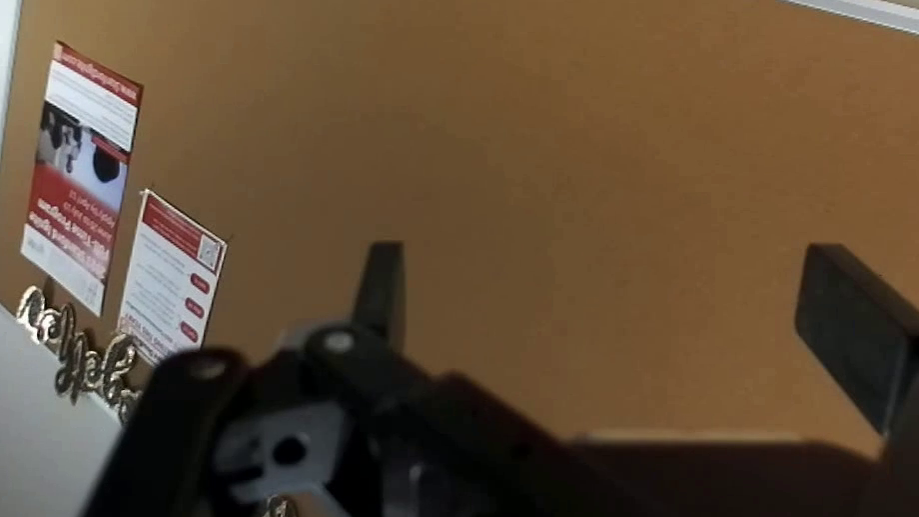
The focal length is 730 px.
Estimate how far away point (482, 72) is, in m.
0.863
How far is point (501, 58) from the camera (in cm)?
84.9
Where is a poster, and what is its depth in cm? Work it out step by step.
Position in the image: (93, 97)
Edge pixels: (59, 283), (98, 64)
Apparent span = sqrt((98 - 59)^2 + (283 - 64)^2) = 222 px
True span: about 41.7 cm
Distance = focal length * true span / apparent span = 730 * 41.7 / 222 = 137.1 cm
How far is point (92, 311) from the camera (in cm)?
131.2
